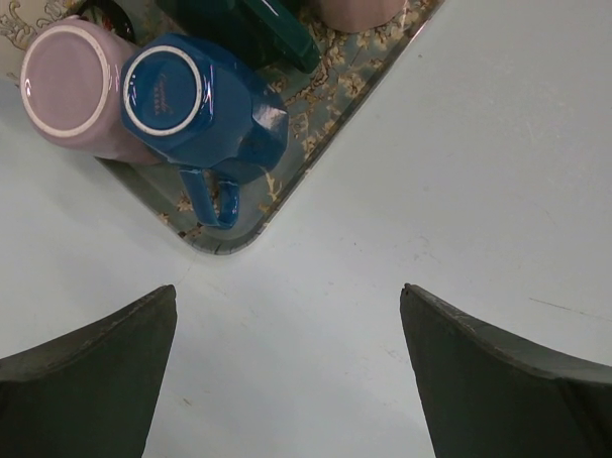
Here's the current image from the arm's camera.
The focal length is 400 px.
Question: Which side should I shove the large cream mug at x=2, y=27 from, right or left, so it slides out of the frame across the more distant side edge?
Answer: Left.

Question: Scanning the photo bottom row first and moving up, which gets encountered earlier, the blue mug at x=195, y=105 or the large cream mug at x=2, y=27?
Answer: The blue mug.

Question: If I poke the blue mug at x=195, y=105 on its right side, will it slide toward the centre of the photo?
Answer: No.

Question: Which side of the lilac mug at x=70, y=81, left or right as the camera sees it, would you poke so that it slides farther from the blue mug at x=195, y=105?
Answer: Right.

